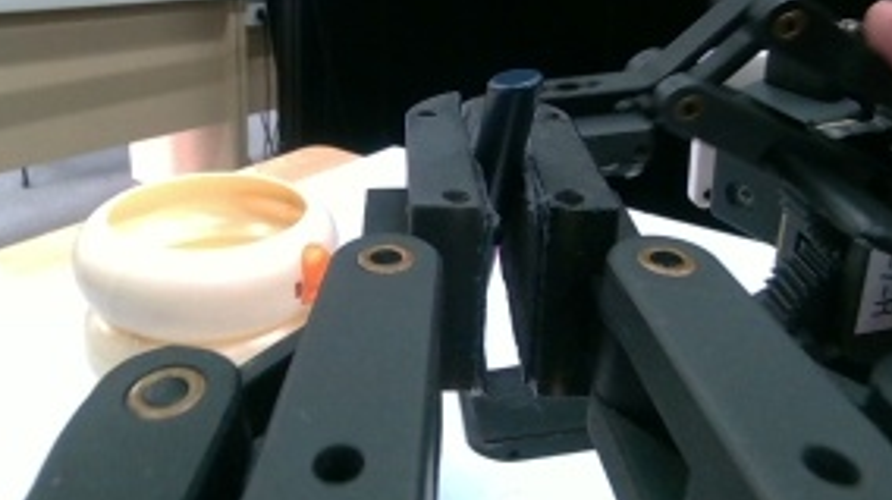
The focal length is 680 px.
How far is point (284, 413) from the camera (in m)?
0.05
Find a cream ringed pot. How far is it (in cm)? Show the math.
Pixel: (161, 290)
Endpoints: (73, 259), (299, 259)
Size in the image = 299 − 73 = 226 px
Actual size ≈ 8.2 cm
Depth = focal length × actual size ÷ size in the image = 680 × 8.2 ÷ 226 = 24.7 cm
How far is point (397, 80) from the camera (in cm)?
145.7
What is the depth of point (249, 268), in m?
0.24
